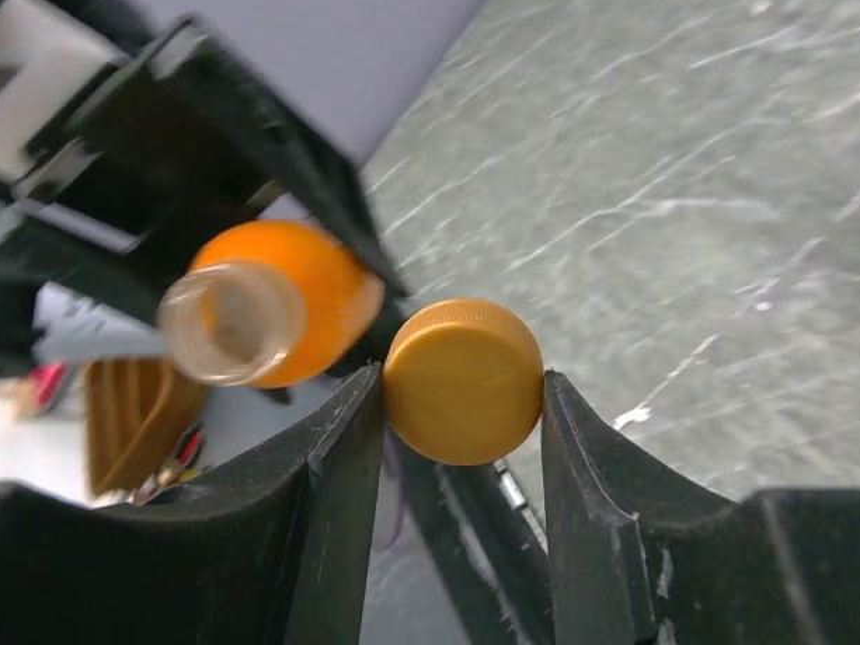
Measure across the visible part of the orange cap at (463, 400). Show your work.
Actual span: about 4.0 cm
Edge pixels: (463, 299), (463, 464)
Apparent span = 464 - 299 = 165 px
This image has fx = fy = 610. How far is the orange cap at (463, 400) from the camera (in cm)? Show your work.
Distance from the camera = focal length * actual span / apparent span = 610 * 4.0 / 165 = 14.8 cm
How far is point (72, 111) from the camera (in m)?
0.214
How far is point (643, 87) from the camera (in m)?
0.565
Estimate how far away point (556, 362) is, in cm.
55.4
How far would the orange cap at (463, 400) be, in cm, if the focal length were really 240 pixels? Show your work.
Distance from the camera = focal length * actual span / apparent span = 240 * 4.0 / 165 = 5.8 cm
